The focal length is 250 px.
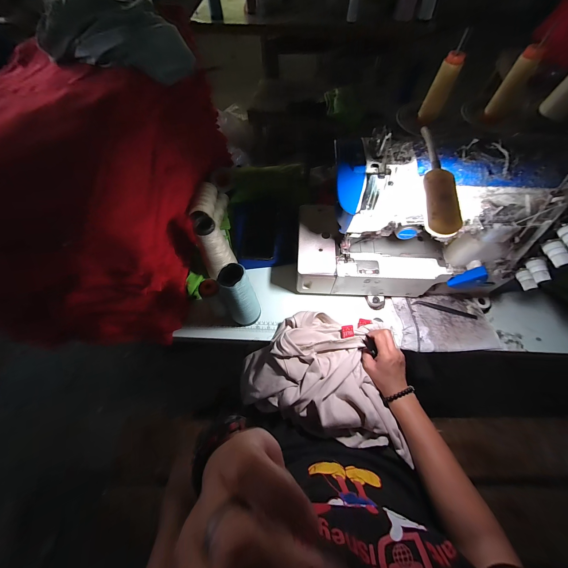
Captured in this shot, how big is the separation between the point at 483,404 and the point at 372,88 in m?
1.764

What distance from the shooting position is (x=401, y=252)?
0.501 metres

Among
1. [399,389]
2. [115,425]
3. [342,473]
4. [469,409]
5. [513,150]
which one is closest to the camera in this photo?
[513,150]

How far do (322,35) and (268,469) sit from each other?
1.906 meters

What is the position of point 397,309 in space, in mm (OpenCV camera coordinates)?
(255, 57, 556)

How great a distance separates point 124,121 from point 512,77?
0.705 meters

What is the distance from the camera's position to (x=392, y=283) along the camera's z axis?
1.773 ft

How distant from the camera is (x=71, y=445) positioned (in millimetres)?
1127

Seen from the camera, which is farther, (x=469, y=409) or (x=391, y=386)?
(x=469, y=409)

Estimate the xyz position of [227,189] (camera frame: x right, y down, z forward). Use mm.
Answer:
(-149, -249, 650)

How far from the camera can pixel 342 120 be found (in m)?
1.262

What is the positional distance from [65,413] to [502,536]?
1.520 meters

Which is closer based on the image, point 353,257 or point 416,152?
point 416,152

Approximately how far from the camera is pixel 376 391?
1.562 feet

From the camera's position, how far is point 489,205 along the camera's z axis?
326 millimetres

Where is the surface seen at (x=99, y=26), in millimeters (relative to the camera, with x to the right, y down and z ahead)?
(-347, -485, 466)

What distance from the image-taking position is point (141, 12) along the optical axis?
0.485 meters

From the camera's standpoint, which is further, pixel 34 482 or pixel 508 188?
pixel 34 482

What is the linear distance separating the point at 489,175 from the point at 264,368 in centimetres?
47.0

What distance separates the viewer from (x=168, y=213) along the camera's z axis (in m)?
0.498

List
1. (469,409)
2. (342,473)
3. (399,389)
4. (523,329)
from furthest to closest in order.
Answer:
1. (469,409)
2. (523,329)
3. (399,389)
4. (342,473)

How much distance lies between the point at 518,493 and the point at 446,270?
0.551 meters

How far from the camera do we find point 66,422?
1.114m
